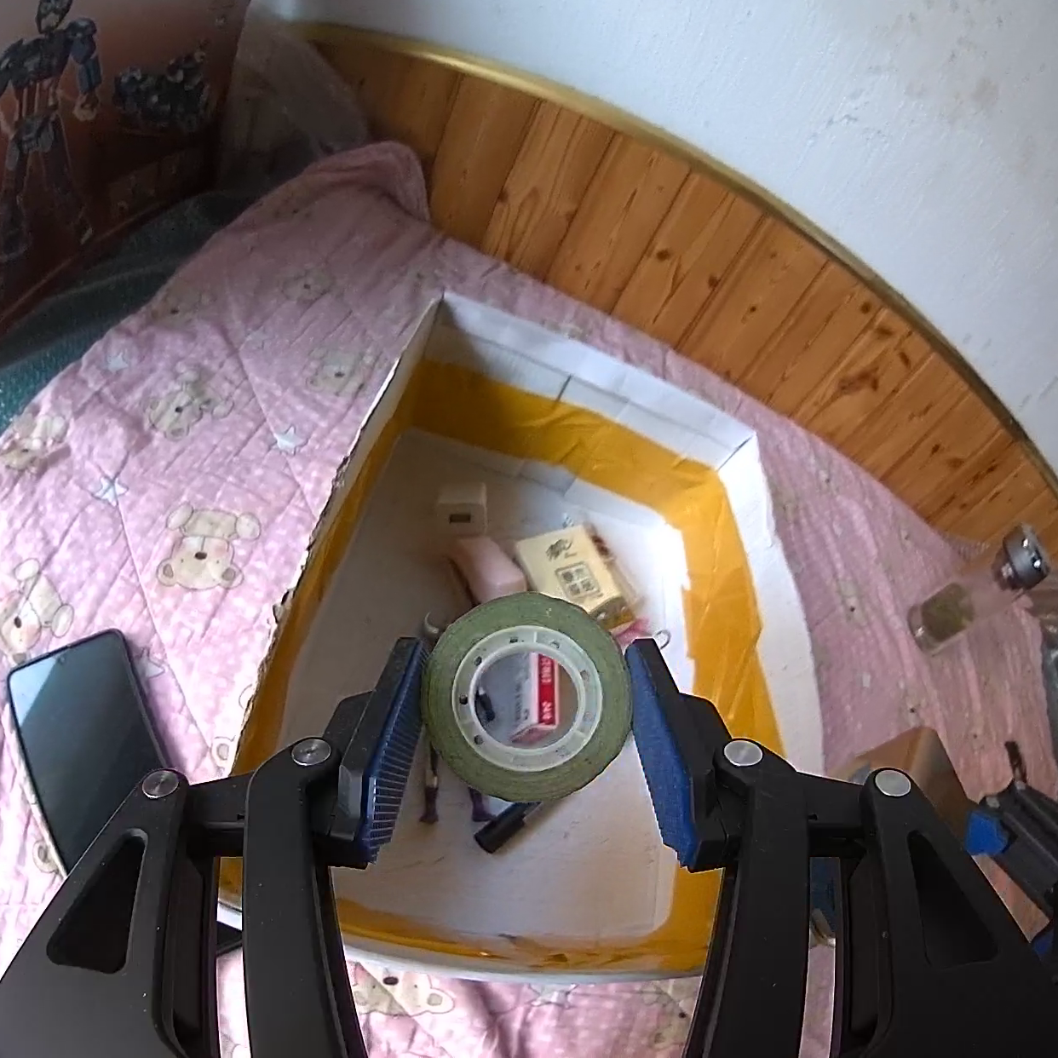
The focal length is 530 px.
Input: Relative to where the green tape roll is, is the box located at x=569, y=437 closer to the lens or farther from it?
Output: farther
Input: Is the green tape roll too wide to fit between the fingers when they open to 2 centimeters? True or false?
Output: true
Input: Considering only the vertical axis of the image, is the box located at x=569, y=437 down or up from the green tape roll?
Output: up
